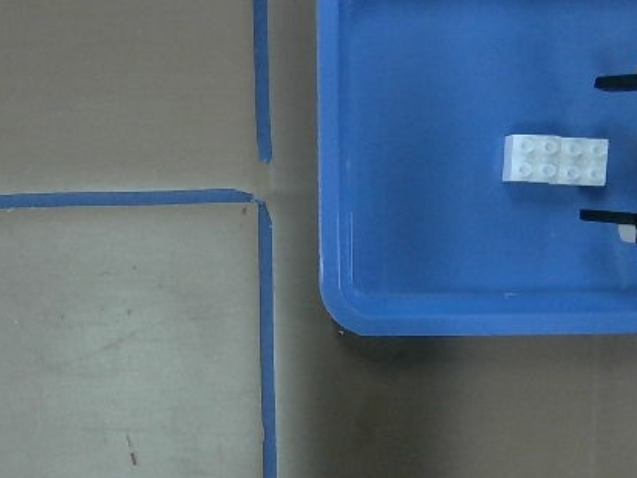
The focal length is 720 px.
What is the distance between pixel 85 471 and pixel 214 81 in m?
0.310

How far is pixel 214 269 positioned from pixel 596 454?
31.5 cm

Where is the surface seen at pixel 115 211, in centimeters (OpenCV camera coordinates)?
(-15.1, -2.1, 52.0)

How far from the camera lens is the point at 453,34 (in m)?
0.520

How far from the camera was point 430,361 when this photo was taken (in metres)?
0.538

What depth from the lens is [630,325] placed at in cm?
51.0

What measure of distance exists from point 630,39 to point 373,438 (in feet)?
1.120

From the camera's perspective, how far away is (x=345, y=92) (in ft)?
1.698

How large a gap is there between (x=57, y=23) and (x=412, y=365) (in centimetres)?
36.1

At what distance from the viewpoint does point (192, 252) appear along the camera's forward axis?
20.67 inches

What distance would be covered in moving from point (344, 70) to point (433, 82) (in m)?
0.065

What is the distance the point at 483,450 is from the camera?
54.5 cm

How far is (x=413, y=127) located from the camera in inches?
20.60

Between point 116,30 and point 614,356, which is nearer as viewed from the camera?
point 116,30

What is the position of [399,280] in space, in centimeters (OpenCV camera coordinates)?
(5.9, 3.1, 53.1)

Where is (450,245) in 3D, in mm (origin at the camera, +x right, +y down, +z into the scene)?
(96, 5, 531)

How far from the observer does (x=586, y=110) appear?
20.83 inches

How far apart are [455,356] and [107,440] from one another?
26.9cm

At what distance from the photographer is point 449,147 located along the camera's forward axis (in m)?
0.526
